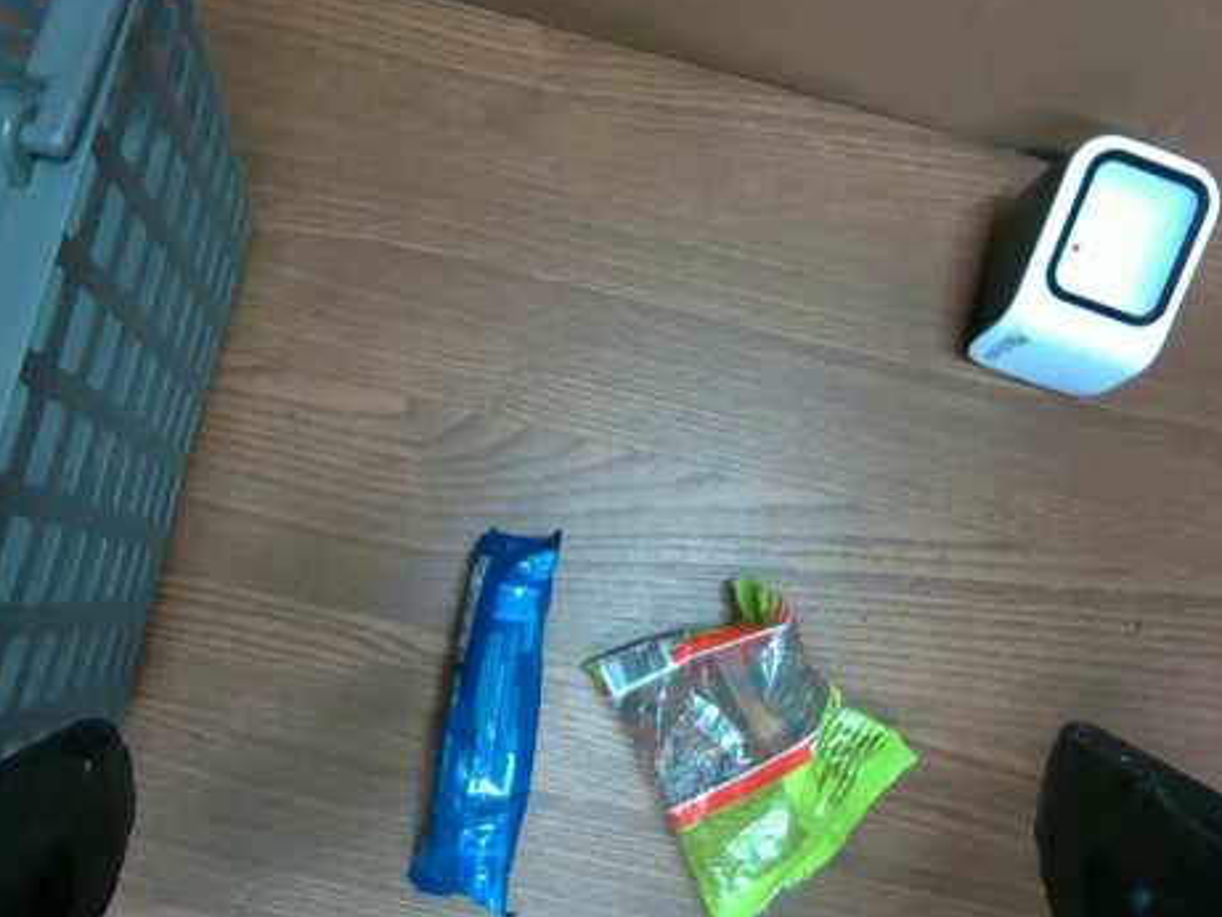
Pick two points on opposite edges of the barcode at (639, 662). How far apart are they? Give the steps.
Physical size ≈ 3.7 cm
Edges: (604, 680), (666, 649)
Size in pixels = √((666 − 604)² + (680 − 649)²) = 69 px
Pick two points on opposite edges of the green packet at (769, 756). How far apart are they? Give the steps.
Physical size ≈ 14.0 cm
Edges: (700, 630), (826, 861)
Size in pixels = √((826 − 700)² + (861 − 630)²) = 263 px
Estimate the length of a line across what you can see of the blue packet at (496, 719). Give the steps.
Physical size ≈ 4.4 cm
Edges: (449, 712), (535, 725)
Size in pixels = √((535 − 449)² + (725 − 712)²) = 87 px
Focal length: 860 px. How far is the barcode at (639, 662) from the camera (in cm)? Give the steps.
Depth = focal length × physical size / size in pixels = 860 × 3.7 / 69 = 46.1 cm
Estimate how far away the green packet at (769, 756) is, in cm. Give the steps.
Depth = focal length × physical size / size in pixels = 860 × 14.0 / 263 = 45.8 cm
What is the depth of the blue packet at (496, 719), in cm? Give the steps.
Depth = focal length × physical size / size in pixels = 860 × 4.4 / 87 = 43.5 cm
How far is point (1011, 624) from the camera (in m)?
0.51
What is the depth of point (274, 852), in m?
0.44
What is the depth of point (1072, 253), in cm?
47.4
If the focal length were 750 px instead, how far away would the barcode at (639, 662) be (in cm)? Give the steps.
Depth = focal length × physical size / size in pixels = 750 × 3.7 / 69 = 40.2 cm
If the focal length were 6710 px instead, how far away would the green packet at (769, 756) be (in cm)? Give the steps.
Depth = focal length × physical size / size in pixels = 6710 × 14.0 / 263 = 357.2 cm
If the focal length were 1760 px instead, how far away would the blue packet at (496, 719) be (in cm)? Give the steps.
Depth = focal length × physical size / size in pixels = 1760 × 4.4 / 87 = 89.0 cm
